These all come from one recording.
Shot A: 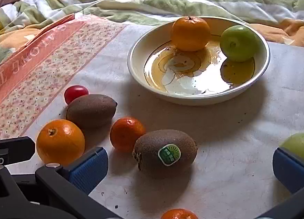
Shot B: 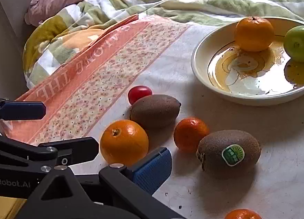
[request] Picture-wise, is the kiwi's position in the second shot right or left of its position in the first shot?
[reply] Right
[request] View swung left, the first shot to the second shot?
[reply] Yes
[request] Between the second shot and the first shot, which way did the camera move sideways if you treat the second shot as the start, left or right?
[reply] Right
